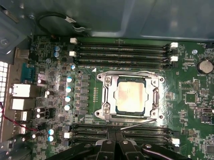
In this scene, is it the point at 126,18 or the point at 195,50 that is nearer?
the point at 126,18

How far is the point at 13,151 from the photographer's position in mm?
175

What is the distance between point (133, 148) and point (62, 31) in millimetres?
180

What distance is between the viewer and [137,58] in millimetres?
203

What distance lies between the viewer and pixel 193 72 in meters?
0.20

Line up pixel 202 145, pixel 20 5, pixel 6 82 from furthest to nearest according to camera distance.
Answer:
pixel 202 145 → pixel 6 82 → pixel 20 5

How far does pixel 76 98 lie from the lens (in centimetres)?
19.9

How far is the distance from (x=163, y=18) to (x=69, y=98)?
0.16 m

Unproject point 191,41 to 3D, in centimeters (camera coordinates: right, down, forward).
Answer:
(13.6, -6.3, 21.0)

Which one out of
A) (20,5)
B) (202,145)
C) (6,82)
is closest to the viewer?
(20,5)

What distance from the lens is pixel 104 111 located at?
0.19 metres

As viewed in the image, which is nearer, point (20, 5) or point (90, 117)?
point (20, 5)

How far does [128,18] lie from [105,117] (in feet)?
0.45

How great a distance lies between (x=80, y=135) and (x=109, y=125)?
4.4 centimetres

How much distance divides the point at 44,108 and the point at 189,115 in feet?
0.71

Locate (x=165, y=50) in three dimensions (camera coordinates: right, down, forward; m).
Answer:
(0.090, -0.048, 0.203)

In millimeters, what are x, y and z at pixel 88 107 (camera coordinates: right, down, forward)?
(-27, 39, 199)

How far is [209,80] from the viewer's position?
0.20m

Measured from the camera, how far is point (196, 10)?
0.452 ft

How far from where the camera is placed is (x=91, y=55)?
20.3 centimetres

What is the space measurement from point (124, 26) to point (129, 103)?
10.7cm

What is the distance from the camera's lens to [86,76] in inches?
7.76
